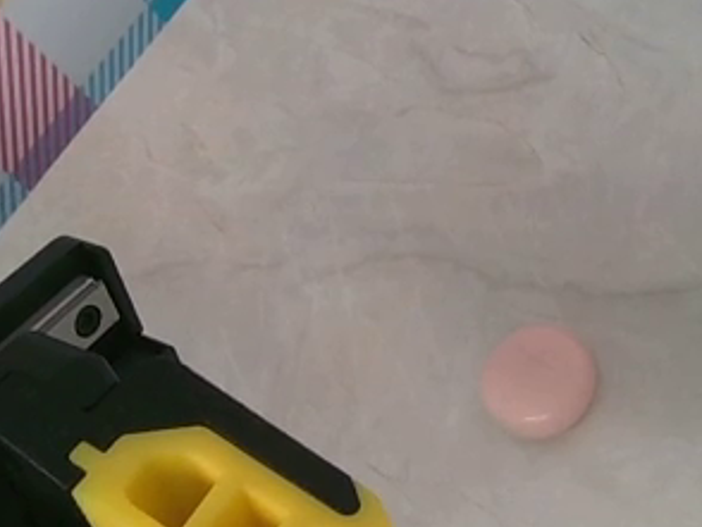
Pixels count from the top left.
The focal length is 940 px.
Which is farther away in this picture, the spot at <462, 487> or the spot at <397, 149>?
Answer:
spot at <397, 149>
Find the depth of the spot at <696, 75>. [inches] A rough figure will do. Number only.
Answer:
18
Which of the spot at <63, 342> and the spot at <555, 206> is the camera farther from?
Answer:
spot at <555, 206>
